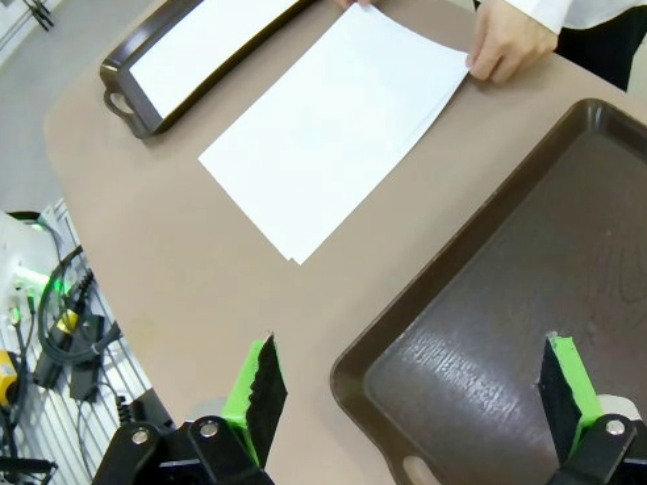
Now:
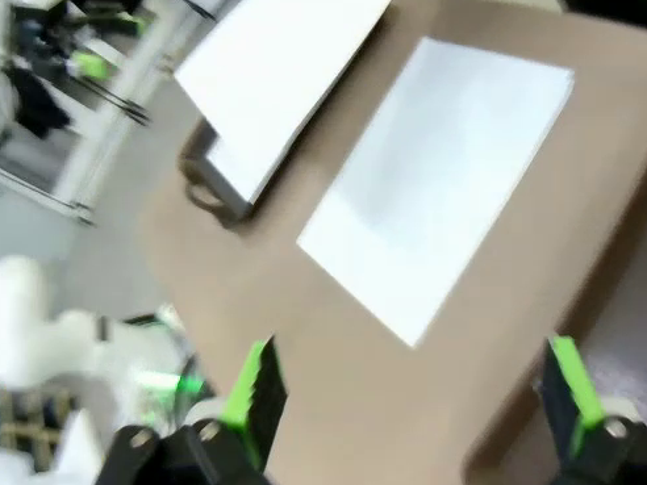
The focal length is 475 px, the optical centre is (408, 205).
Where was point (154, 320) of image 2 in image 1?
[38, 217]
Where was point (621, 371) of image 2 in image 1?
[479, 314]
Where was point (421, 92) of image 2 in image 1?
[349, 54]
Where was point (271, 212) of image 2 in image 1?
[184, 129]
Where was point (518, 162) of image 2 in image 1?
[422, 131]
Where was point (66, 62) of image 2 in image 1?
out of view
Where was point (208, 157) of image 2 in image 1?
[130, 68]
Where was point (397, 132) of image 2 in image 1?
[320, 83]
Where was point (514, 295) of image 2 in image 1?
[397, 238]
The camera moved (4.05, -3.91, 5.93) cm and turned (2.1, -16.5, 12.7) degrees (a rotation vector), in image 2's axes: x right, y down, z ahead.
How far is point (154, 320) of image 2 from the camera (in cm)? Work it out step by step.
Same point in image 1: (38, 217)
Lens distortion: too large to triangulate
Depth ~ 86.4 cm
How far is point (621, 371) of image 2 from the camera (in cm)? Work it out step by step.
Same point in image 1: (479, 314)
Lens distortion: too large to triangulate
Depth ~ 30.7 cm
